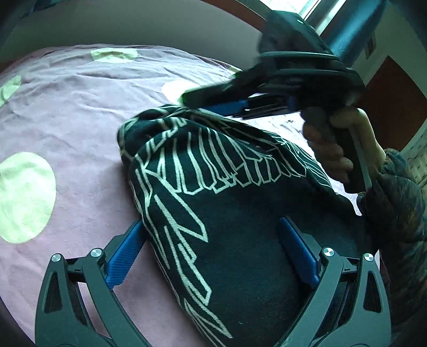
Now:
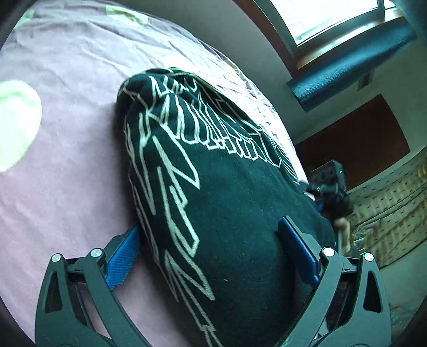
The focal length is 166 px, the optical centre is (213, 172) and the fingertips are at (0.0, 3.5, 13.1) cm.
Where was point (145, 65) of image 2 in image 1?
[144, 102]
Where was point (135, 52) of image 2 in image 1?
[131, 91]
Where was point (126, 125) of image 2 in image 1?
[130, 182]
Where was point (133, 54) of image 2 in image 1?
[130, 94]
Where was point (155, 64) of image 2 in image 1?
[154, 97]
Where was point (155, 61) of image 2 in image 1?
[154, 94]
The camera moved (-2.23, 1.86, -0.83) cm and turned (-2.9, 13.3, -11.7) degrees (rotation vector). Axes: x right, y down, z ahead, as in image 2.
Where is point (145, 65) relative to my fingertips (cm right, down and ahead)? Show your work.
Same point in image 1: (144, 102)
Lens distortion: too large to triangulate
Depth by eye ≈ 17.7 cm
Right of the camera ≈ -9.2 cm
Down from the camera ≈ -14.6 cm
Offset = (right, down, depth) - fingertips = (-9.2, -14.6, 17.7) - (0.0, 3.5, 13.1) = (-9.2, -18.1, 4.6) cm
If I closed now, would that point be between the fingertips? no
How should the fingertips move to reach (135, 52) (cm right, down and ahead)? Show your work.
Same point in image 1: (131, 91)
Lens distortion: too large to triangulate
Depth by eye ≈ 17.1 cm
Right of the camera ≈ -11.0 cm
Down from the camera ≈ -17.0 cm
Offset = (right, down, depth) - fingertips = (-11.0, -17.0, 17.1) - (0.0, 3.5, 13.1) = (-11.0, -20.5, 4.0) cm
If I closed now, would that point be between the fingertips? no
